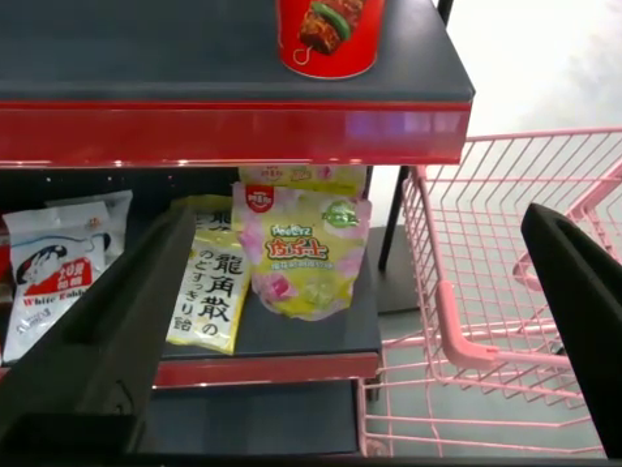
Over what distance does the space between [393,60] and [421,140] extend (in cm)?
5.9

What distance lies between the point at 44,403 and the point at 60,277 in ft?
2.083

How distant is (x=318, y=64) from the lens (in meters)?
0.266

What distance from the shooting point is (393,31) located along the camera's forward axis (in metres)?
0.312

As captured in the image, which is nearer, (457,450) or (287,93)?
(287,93)

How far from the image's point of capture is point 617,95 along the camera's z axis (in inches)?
78.10

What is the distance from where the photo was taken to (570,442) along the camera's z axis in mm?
1003

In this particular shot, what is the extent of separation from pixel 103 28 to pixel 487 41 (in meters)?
2.373

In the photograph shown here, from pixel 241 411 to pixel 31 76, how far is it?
0.817m

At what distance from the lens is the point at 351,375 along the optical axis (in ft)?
2.066

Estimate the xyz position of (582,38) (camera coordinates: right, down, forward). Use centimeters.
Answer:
(149.6, -107.6, 230.4)

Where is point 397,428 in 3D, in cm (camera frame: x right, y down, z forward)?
(19.8, 44.9, 97.4)

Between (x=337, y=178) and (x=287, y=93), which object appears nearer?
(x=287, y=93)

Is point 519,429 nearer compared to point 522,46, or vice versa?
point 519,429

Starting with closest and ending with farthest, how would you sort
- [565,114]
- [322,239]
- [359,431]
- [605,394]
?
[605,394] < [322,239] < [359,431] < [565,114]

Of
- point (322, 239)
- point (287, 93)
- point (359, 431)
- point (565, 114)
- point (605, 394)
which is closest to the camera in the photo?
point (605, 394)

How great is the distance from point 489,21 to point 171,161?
2.625 m

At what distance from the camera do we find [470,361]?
38.8cm

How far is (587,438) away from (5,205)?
1.334 m

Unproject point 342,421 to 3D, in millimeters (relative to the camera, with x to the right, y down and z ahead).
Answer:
(67, 405, 913)

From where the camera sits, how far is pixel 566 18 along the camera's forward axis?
96.01 inches

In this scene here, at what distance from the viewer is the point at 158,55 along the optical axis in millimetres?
282

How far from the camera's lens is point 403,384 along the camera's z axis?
1012 millimetres
